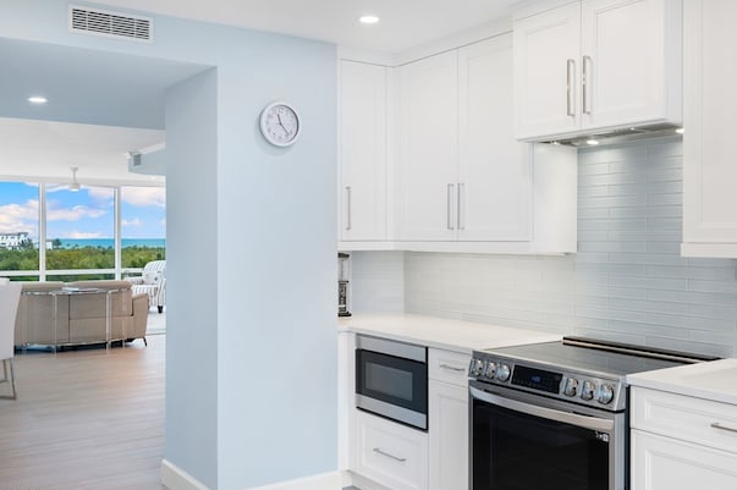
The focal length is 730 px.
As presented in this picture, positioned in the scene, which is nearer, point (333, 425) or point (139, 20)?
point (139, 20)

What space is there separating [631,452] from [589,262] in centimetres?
119

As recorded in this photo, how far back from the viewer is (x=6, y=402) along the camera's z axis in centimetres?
651

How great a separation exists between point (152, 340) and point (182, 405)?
677 centimetres

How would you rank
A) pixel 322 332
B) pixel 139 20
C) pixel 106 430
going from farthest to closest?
pixel 106 430, pixel 322 332, pixel 139 20

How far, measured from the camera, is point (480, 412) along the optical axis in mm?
3189

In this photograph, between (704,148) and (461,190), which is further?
(461,190)

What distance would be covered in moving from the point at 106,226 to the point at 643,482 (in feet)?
41.6

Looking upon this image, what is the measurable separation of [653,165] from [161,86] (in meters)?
2.64

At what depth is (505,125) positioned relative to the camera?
143 inches

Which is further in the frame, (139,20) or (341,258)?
(341,258)

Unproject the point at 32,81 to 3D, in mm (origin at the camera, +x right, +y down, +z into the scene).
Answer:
(-1806, -880, 3915)

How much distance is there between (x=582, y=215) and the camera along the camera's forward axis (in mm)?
3614

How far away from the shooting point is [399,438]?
3.79m

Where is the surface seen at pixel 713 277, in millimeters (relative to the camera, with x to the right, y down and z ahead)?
(1438, 138, 3062)

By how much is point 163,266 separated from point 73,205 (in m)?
1.97

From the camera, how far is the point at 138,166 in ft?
31.6

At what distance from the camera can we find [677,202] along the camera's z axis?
318 centimetres

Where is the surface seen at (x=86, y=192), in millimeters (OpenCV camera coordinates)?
(-5312, -989, 13706)

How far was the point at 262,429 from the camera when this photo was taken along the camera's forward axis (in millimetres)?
3870

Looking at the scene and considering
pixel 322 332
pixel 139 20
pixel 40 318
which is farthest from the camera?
pixel 40 318

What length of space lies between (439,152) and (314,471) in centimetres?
189

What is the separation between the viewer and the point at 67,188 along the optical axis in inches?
524
